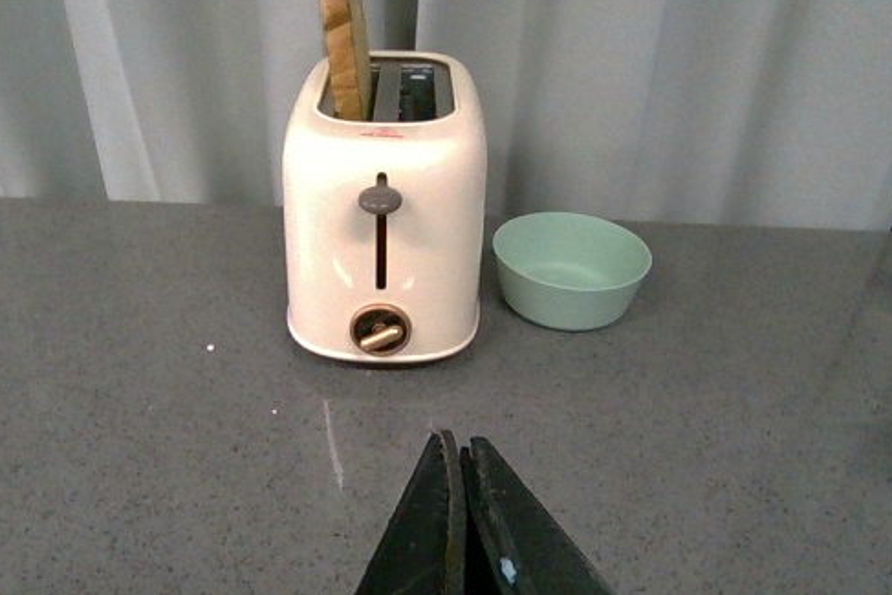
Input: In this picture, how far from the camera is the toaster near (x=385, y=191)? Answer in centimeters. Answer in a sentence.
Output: The distance from the camera to the toaster near (x=385, y=191) is 40.7 cm.
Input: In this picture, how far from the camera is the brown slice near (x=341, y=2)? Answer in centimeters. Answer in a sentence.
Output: The distance from the camera to the brown slice near (x=341, y=2) is 44.7 cm.
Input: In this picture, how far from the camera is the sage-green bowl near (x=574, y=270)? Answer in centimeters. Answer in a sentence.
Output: The distance from the camera to the sage-green bowl near (x=574, y=270) is 61.4 cm.
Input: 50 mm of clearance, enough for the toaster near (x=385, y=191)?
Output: no
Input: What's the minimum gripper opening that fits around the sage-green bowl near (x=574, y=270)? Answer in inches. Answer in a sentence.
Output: The real-world width of the sage-green bowl near (x=574, y=270) is close to 4.5 in.
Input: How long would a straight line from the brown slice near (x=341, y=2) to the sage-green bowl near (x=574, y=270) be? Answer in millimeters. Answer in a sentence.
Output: Measured point to point, the brown slice near (x=341, y=2) and the sage-green bowl near (x=574, y=270) are 294 mm apart.
